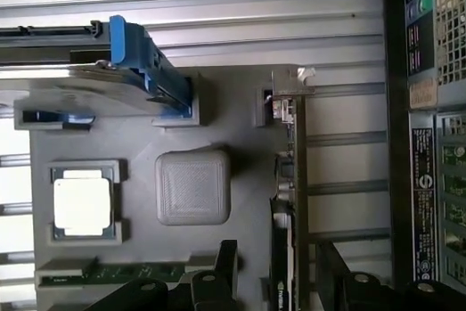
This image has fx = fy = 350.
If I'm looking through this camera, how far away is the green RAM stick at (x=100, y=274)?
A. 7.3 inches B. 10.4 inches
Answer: B
